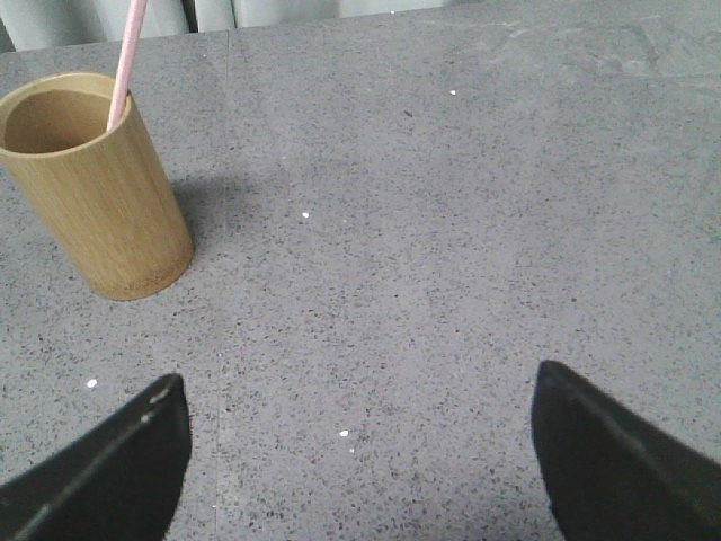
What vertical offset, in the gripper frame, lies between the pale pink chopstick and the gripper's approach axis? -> up 1.7 in
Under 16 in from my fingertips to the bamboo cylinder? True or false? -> true
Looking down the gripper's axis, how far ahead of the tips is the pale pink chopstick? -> about 8.9 in
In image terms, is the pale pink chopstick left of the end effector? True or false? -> true
